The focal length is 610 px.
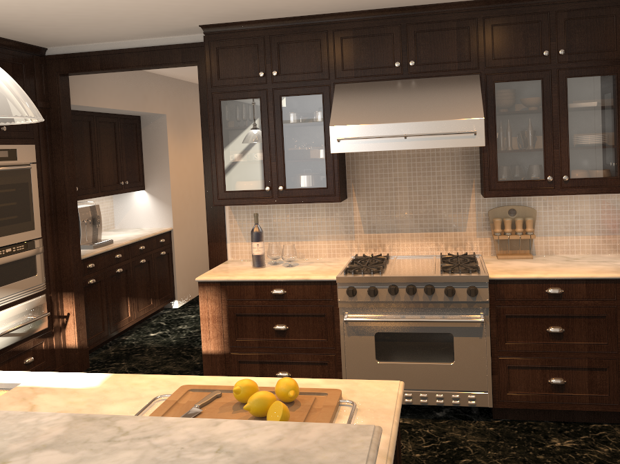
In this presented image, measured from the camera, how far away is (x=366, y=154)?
14.1ft

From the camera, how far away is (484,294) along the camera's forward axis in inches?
142

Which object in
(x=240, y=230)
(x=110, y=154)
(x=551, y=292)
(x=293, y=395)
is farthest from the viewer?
(x=110, y=154)

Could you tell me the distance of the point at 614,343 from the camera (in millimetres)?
3551

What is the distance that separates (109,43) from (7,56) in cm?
71

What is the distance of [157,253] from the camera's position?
256 inches

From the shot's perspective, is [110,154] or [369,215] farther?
[110,154]

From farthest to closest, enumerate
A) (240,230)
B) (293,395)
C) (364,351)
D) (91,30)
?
(240,230), (91,30), (364,351), (293,395)

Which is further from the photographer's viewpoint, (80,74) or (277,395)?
(80,74)

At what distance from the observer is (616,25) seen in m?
3.56

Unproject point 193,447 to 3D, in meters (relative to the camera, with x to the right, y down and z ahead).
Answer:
(-0.24, 0.45, 1.32)

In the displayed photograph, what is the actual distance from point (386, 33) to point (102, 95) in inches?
111

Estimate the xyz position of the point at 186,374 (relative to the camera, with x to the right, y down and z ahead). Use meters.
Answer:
(-0.96, 1.10, 4.89)

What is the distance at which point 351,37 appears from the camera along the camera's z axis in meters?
3.91

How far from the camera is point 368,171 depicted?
14.1ft

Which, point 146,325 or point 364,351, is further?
point 146,325

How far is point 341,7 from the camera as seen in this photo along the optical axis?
3739 mm

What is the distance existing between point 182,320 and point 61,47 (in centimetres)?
299

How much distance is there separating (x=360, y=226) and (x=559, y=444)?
6.01ft

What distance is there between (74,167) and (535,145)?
3.51m

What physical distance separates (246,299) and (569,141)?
7.45 feet

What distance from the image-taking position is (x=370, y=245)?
438 centimetres

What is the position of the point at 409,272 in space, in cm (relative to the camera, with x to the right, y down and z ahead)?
(61, 25, 380)
